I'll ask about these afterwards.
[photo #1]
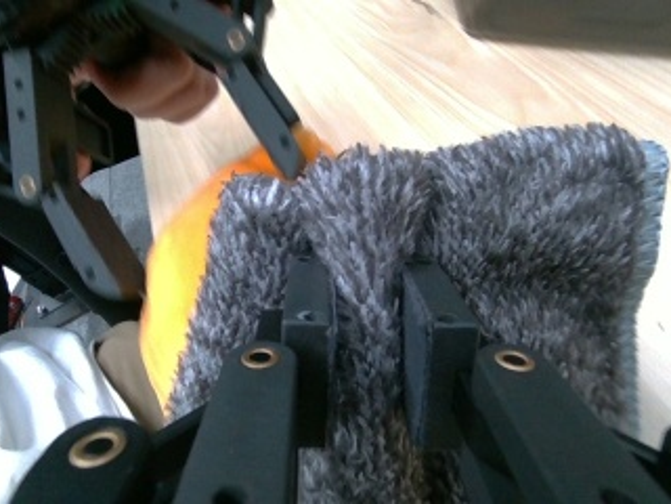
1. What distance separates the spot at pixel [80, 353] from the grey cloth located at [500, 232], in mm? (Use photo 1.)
374
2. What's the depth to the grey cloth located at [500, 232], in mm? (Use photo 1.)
94
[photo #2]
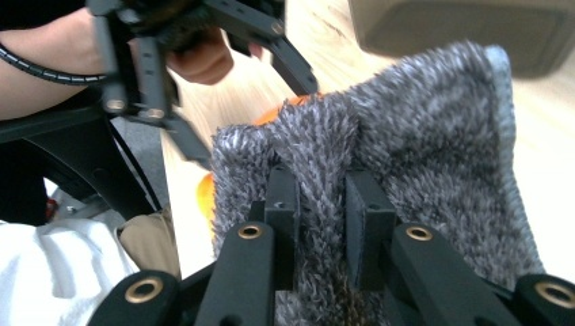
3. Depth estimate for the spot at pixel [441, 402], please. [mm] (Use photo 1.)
77
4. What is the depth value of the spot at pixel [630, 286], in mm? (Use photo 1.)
98
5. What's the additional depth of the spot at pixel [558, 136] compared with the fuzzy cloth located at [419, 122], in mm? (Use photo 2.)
131
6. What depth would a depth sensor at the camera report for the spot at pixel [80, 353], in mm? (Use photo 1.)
364
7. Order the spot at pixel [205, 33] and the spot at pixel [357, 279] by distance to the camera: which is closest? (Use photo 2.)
spot at pixel [357, 279]
